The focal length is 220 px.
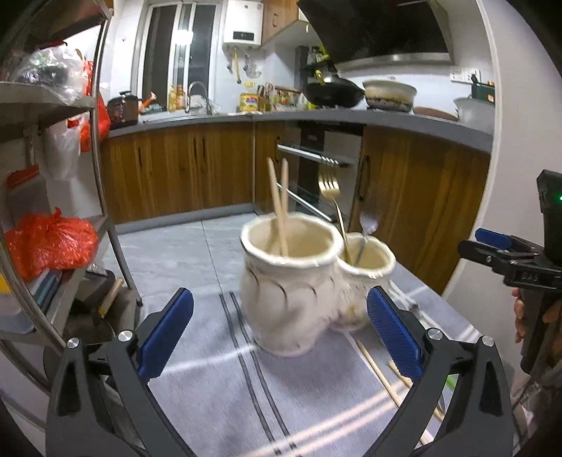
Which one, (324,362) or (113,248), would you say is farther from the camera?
(113,248)

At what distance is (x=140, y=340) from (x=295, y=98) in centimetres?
195.5

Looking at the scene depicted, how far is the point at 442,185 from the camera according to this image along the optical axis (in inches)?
15.35

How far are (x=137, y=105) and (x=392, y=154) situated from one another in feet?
5.511

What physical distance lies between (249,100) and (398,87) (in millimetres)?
1319

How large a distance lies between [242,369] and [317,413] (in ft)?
0.292

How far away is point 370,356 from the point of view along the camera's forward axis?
0.201 m

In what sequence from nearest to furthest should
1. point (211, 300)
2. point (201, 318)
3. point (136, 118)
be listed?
point (201, 318)
point (211, 300)
point (136, 118)

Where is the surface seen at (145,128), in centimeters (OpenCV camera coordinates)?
(-87.5, -67.9, 111.9)

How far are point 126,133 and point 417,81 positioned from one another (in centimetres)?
177.6

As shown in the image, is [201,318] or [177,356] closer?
[177,356]

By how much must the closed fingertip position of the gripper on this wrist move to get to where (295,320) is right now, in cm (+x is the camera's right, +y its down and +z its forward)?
(1.5, 3.7, 3.4)

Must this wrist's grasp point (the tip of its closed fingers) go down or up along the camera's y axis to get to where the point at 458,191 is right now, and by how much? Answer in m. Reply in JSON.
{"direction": "up", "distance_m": 0.121}

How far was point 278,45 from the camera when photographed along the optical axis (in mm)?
1414

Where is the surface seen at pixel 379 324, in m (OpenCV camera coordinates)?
(0.051, 0.047, 0.093)

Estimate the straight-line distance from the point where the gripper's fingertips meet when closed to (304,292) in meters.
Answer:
0.036

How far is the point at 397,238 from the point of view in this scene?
549mm

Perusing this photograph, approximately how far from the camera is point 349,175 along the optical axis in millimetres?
690

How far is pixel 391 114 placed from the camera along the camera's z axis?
1.460 ft

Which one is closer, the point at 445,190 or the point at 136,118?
the point at 445,190

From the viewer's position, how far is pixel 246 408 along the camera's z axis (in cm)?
15.0

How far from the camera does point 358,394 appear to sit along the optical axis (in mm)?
162

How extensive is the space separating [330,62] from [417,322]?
1.719m

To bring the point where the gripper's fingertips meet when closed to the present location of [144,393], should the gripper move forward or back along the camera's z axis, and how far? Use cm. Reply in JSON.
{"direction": "back", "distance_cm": 9.2}

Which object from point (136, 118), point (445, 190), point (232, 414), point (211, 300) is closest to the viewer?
point (232, 414)

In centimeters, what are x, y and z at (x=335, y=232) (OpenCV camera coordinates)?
(5.0, 0.1, 18.3)

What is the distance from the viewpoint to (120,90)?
45.18 inches
